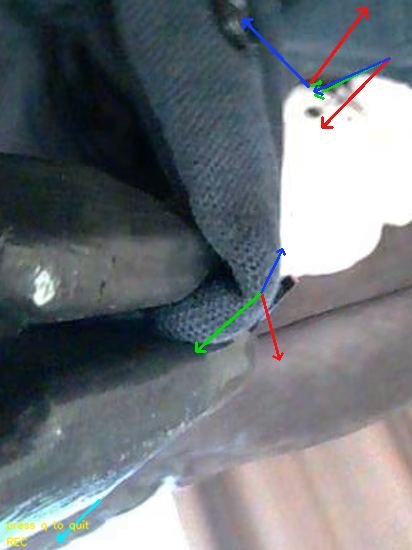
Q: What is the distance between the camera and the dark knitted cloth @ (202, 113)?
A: Approx. 6.8cm
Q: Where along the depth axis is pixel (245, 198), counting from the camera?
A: Approx. 7.0cm
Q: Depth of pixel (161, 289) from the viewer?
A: Approx. 6.7cm
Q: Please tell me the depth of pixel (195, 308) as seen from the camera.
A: Approx. 7.3cm
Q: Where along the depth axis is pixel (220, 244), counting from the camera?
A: Approx. 7.0cm
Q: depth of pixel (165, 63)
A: Approx. 6.8cm
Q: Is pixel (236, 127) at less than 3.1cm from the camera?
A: No
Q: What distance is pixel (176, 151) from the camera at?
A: Approx. 7.0cm
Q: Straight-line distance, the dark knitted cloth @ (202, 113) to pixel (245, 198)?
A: Approx. 1.2cm
